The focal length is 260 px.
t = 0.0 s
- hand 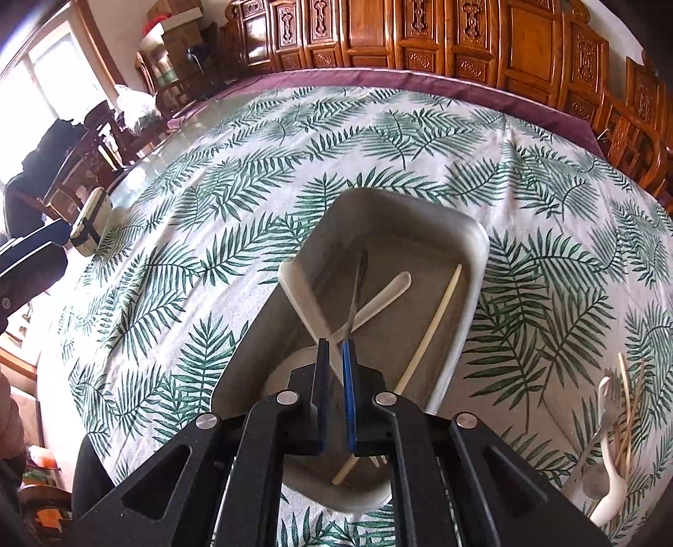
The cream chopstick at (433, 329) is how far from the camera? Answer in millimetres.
184 mm or so.
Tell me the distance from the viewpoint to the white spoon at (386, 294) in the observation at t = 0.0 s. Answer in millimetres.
Estimated at 196 mm.
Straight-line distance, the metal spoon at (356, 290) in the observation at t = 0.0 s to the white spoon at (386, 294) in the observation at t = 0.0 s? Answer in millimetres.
Roughly 26 mm.
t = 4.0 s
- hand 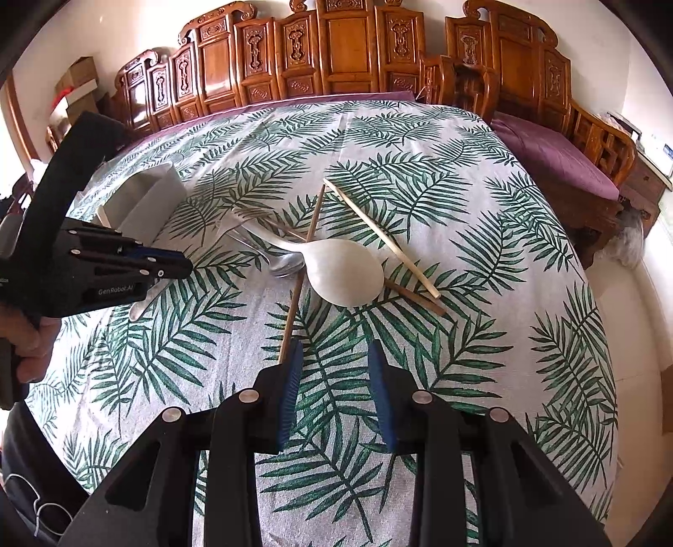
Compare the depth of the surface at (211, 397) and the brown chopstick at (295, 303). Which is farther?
My answer is the brown chopstick at (295, 303).
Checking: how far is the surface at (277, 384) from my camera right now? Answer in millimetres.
The depth is 87 mm.
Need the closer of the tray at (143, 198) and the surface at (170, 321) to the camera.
It looks like the surface at (170, 321) is nearer.
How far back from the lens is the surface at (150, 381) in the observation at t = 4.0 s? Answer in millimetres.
It's roughly 161 mm from the lens.
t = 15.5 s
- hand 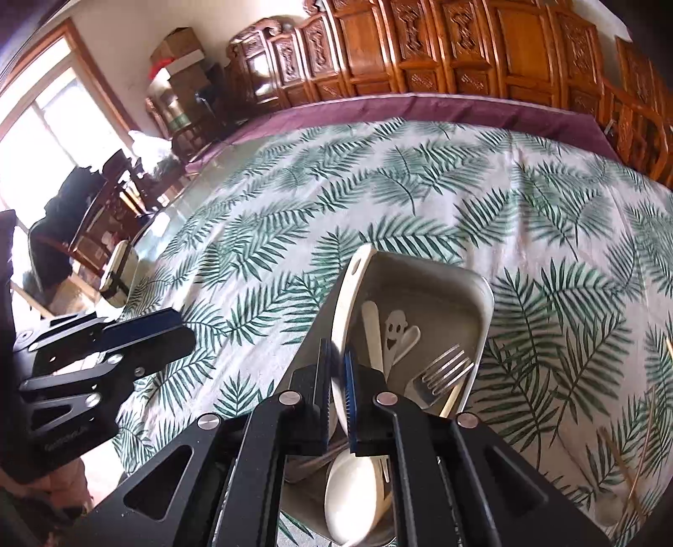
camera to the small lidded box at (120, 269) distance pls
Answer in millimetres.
Its depth is about 442 mm.
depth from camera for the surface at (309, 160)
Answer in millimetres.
It's about 460 mm away.
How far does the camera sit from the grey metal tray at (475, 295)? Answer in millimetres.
177 mm from the camera.
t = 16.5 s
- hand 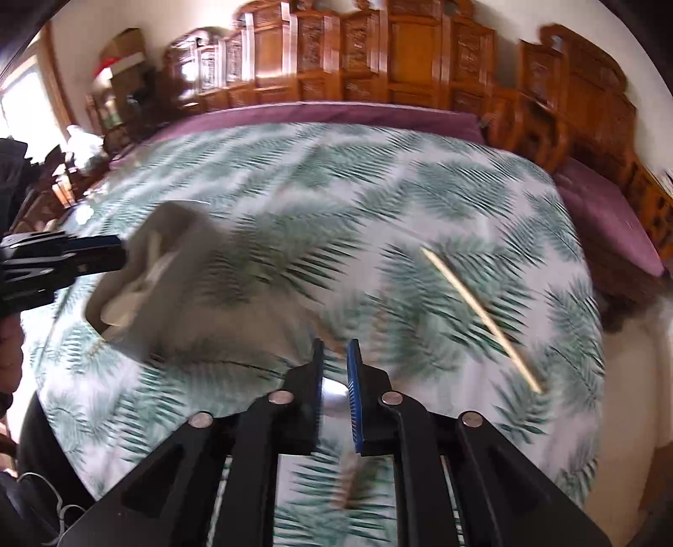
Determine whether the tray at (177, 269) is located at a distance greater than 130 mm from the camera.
Yep.
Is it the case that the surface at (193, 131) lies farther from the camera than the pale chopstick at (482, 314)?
Yep.
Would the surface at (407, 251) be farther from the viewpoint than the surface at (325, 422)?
Yep.
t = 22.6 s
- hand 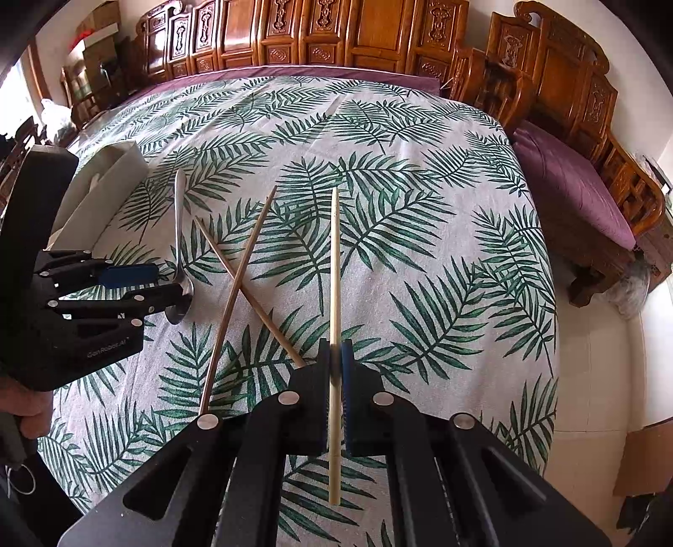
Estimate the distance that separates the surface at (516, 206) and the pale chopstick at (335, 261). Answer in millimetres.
Somewhere around 248 mm.
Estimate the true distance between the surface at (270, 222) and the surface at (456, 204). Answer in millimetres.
Estimated: 184 mm.
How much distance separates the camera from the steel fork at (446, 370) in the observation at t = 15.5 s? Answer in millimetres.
About 179 mm.
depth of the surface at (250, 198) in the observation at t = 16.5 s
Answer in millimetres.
Approximately 361 mm.
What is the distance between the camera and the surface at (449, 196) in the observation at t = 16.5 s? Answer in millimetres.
The surface at (449, 196) in the observation at t = 16.5 s sits about 328 mm away.
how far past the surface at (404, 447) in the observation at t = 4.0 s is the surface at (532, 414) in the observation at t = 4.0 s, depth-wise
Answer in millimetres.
Just about 58 mm.
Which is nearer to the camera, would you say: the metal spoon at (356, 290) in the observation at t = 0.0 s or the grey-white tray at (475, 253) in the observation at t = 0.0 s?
The grey-white tray.
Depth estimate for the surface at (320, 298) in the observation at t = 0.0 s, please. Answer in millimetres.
I'd say 215 mm.
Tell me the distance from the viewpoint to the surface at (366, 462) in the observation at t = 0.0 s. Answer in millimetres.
147 mm from the camera.
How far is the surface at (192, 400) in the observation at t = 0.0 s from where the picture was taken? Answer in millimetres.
Maybe 190 mm.
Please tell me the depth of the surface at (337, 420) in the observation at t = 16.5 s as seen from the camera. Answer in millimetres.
That's 185 mm.
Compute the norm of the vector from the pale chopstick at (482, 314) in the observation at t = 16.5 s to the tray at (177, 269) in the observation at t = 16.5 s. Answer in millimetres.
About 323 mm.
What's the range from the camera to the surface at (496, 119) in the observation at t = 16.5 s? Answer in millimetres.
Somewhere near 573 mm.
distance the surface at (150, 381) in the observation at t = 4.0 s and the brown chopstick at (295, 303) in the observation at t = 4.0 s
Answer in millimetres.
It comes to 140 mm.
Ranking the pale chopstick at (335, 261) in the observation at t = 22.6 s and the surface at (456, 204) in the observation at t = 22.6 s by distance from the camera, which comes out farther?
The surface at (456, 204) in the observation at t = 22.6 s, by depth.
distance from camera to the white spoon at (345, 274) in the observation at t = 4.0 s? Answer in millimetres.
It's roughly 173 mm from the lens.
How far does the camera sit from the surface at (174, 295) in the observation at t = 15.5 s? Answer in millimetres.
I'd estimate 370 mm.
